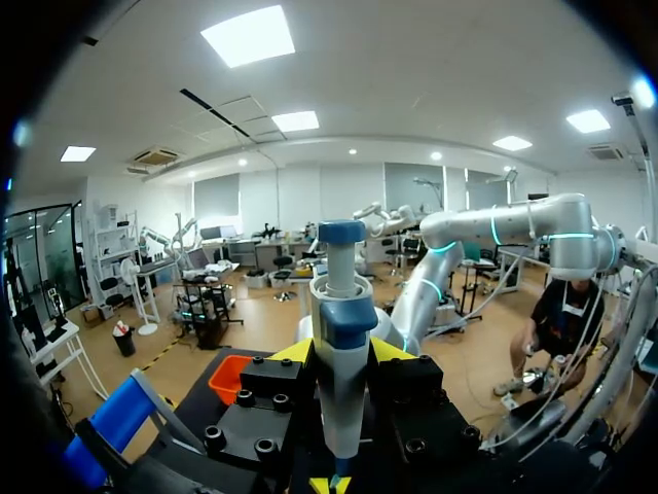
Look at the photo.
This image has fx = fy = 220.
Query: Which is the more distant of the spot at pixel (334, 198) and the spot at pixel (180, 396)? Tell me briefly.
Result: The spot at pixel (334, 198).
Query: How far is the spot at pixel (391, 129) from where the picture was taken? Tell me briefly.
Result: 3.0 m from the camera.
Query: Work out how far the spot at pixel (480, 316) is from the camera's viewpoint. Answer in a sentence.
Result: It's 2.3 m away.
Query: How far would I have to move to get from the spot at pixel (480, 316) to the spot at pixel (433, 95) in a straight line? Answer in a sentence.
Result: They're about 2.7 m apart.
Query: Looking at this photo, is the spot at pixel (208, 243) or the spot at pixel (433, 95) farther from where the picture was taken? Answer in a sentence.
Result: That's the spot at pixel (208, 243).
Query: Let me know the depth of the spot at pixel (376, 114). Tell me briefly.
Result: 2.5 m from the camera.
